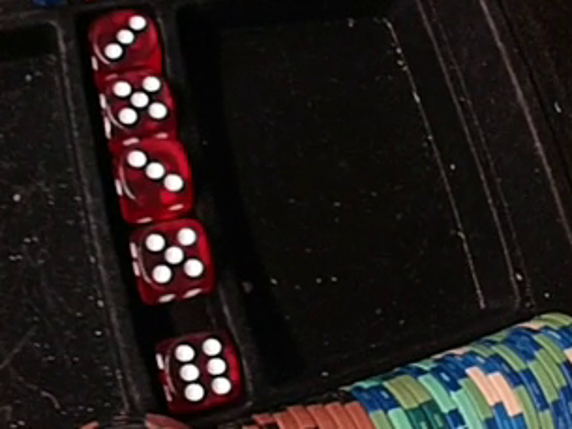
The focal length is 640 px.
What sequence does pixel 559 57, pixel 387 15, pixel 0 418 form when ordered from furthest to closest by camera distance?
1. pixel 387 15
2. pixel 559 57
3. pixel 0 418

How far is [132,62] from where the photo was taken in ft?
0.469

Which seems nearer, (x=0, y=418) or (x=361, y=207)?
(x=0, y=418)

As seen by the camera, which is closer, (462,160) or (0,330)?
(0,330)

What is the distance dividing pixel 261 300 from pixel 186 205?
3.0 centimetres

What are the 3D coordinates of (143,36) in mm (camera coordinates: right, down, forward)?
(-34, -42, 144)

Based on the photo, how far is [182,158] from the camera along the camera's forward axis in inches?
5.49

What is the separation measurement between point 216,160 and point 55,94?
44 millimetres

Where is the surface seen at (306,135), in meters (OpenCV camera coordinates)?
(0.005, -0.021, 0.167)

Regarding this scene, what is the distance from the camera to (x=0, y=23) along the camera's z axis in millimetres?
137

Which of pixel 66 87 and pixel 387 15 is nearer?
pixel 66 87

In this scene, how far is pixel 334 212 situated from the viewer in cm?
16.3

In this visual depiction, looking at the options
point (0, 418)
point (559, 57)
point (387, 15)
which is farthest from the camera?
point (387, 15)

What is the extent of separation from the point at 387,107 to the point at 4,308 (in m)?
0.113

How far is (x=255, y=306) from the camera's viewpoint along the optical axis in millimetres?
152

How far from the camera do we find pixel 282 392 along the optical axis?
0.134m

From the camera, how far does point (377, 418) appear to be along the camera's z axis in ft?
0.390

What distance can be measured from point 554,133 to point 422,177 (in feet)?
0.127

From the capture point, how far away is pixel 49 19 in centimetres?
14.0

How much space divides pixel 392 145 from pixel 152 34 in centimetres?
7.1

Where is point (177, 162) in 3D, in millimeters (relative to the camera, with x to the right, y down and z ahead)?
(-24, -12, 139)

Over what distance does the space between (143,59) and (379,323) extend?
8.7 cm

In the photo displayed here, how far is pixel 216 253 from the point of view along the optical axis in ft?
0.464
